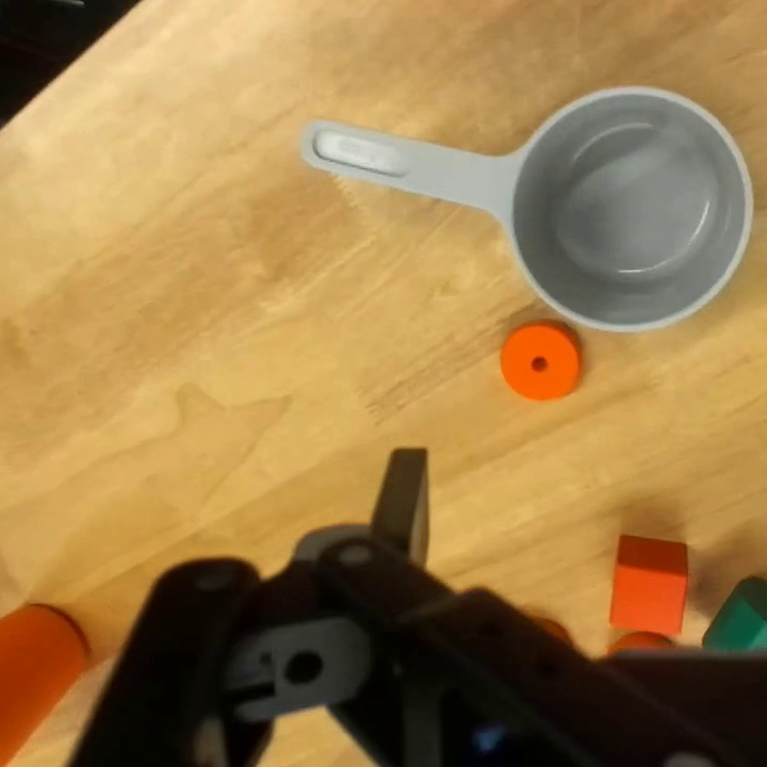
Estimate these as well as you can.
<question>Horizontally speaking, does the faceted green prism need to move left or right to be in the middle of the image?</question>
<answer>left</answer>
<question>Where the orange-red cube near (649, 586) currently is, that's where the faceted green prism near (755, 619) should go; what's the move in the camera's left/right, up/down and forward/back directions? Report lengths in centimeters.</question>
<answer>left 4.3cm, up 1.1cm and forward 1.3cm</answer>
<question>Does the orange-red cube near (649, 586) span less than 2cm in width? Return a boolean.</question>
<answer>false</answer>
